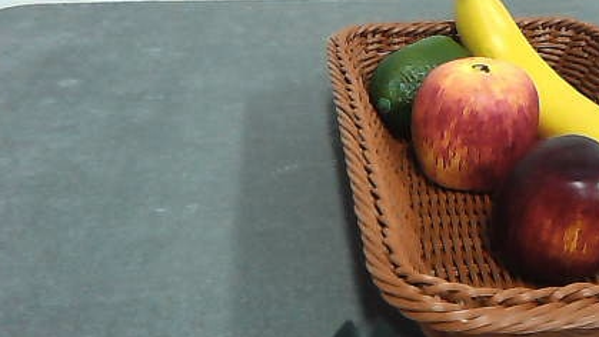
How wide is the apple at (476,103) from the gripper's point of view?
approx. 66 mm
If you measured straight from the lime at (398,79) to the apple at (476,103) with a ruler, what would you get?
approx. 79 mm
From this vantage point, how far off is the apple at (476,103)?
approx. 332 mm
